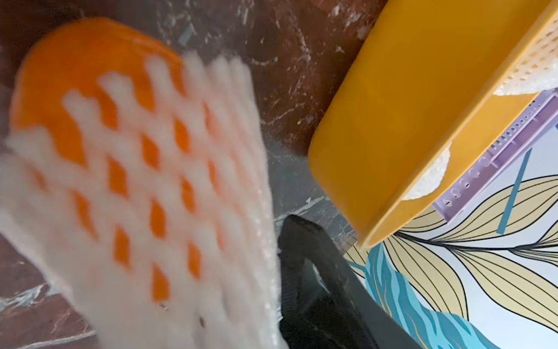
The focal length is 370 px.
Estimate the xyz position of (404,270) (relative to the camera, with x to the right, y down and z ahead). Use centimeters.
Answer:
(21.8, 16.1, 66.8)

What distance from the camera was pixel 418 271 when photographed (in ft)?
2.152

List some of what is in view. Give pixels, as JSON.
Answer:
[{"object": "orange", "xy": [74, 72]}, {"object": "foam net", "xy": [176, 207]}]

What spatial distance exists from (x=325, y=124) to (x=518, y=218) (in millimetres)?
525

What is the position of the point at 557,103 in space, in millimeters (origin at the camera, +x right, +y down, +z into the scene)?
(200, -47, 289)

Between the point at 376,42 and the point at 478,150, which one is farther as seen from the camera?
the point at 478,150

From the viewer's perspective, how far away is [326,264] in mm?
119

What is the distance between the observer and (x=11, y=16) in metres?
0.080

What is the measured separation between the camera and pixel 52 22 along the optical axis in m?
0.087

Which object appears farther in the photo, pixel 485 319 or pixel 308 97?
pixel 485 319

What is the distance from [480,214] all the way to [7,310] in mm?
653

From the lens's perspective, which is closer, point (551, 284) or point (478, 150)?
point (478, 150)

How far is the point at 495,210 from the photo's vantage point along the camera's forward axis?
61.6 cm

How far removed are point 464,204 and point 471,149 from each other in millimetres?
93

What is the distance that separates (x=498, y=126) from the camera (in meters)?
0.289

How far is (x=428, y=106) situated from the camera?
16.7cm

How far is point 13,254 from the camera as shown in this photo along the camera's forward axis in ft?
0.409

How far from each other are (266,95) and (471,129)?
191mm
